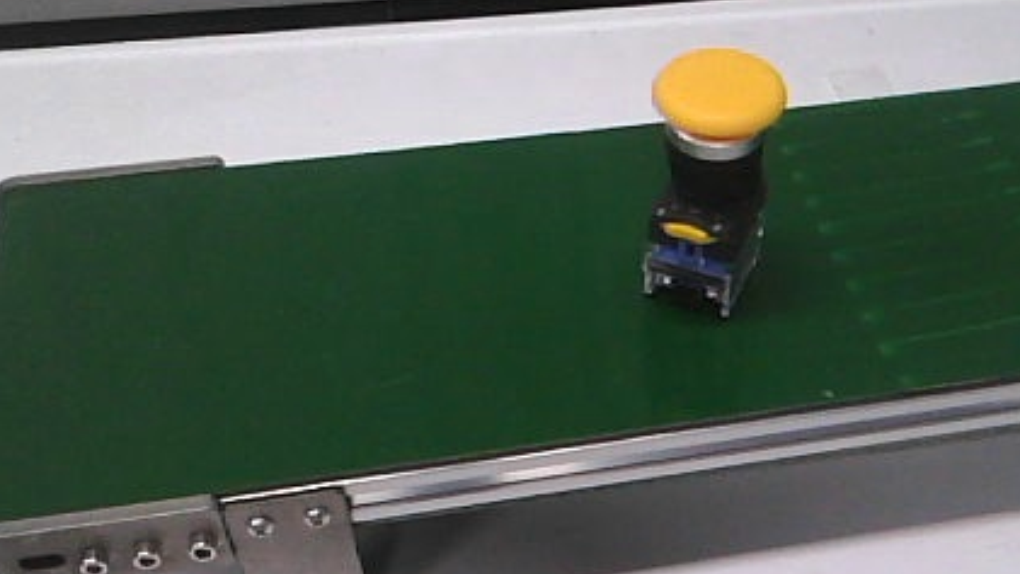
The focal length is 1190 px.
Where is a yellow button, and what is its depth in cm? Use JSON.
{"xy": [723, 95], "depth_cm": 33.2}
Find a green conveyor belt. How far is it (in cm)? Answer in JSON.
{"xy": [238, 330], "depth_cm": 37.3}
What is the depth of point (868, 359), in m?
0.368
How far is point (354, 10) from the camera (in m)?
0.616
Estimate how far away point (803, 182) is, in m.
0.427
